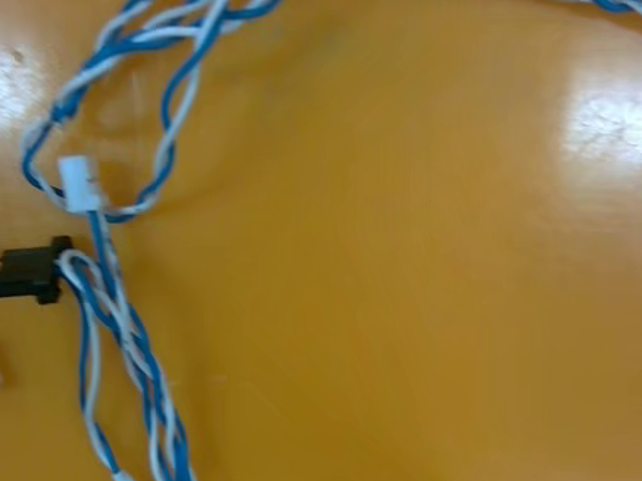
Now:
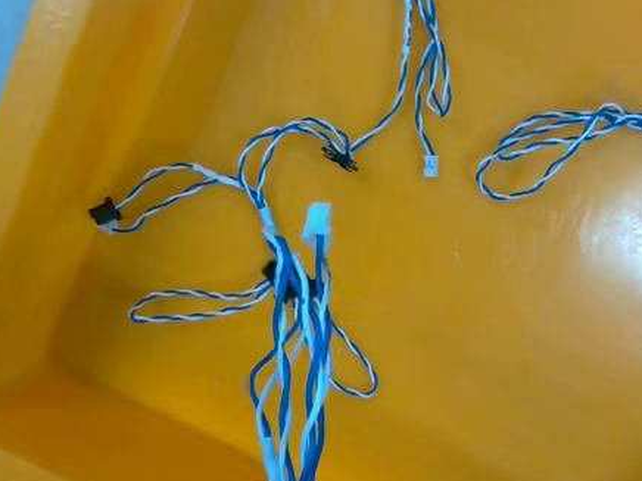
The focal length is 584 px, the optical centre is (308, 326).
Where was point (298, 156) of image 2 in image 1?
out of view
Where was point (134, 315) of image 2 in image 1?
out of view
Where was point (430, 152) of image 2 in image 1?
out of view
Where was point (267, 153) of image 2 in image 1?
out of view
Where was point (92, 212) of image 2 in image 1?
out of view
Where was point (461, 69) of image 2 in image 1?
out of view
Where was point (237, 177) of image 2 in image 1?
out of view
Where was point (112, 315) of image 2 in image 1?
out of view
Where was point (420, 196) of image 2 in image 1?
[1, 426]
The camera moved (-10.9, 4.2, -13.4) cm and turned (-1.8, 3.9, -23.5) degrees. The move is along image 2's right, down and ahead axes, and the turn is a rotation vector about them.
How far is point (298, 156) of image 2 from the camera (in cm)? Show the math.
Same point in image 1: out of view, so can't triangulate
Depth ≈ 23.2 cm
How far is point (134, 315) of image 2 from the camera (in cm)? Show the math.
Same point in image 1: out of view, so can't triangulate
Depth ≈ 25.2 cm
